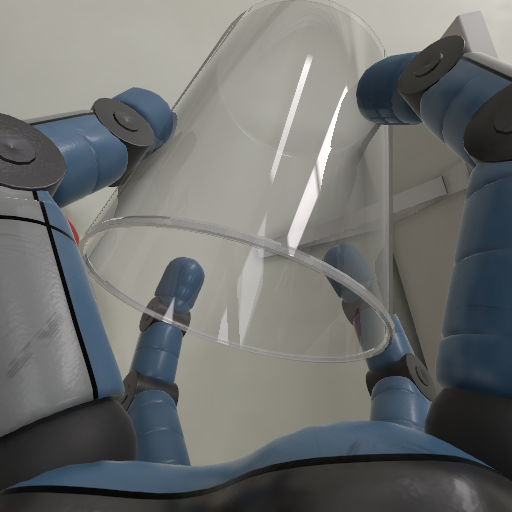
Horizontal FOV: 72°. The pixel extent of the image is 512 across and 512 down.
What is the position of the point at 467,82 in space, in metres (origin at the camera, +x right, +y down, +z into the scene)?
(0.042, -0.035, 0.070)

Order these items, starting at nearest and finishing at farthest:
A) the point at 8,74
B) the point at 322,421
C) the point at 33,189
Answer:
the point at 33,189, the point at 322,421, the point at 8,74

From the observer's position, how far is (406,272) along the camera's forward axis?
47.6 centimetres

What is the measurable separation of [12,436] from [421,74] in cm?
10.2

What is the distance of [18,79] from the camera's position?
1.699ft

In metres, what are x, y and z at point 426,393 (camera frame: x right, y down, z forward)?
(0.058, 0.047, 0.120)

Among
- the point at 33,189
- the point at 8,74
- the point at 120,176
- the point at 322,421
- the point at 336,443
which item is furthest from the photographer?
the point at 8,74

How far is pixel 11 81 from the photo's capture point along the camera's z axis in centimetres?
51.7

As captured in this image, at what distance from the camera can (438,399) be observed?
49mm

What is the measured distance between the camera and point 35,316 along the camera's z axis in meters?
0.047

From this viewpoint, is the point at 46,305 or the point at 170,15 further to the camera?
the point at 170,15

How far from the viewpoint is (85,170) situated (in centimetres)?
7.3

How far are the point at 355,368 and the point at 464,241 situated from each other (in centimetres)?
47.0

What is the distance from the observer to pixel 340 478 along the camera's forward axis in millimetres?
28

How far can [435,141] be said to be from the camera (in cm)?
34.9

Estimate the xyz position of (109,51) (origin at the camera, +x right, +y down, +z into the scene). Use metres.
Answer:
(-0.220, -0.308, 0.528)

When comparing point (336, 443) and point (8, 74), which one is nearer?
point (336, 443)

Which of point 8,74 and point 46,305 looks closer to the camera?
point 46,305

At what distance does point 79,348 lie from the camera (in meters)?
0.048

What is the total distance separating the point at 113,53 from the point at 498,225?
61.6 cm

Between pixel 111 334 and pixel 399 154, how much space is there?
43.9 centimetres

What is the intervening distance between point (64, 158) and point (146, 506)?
0.061 metres

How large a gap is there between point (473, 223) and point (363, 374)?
18.72 inches
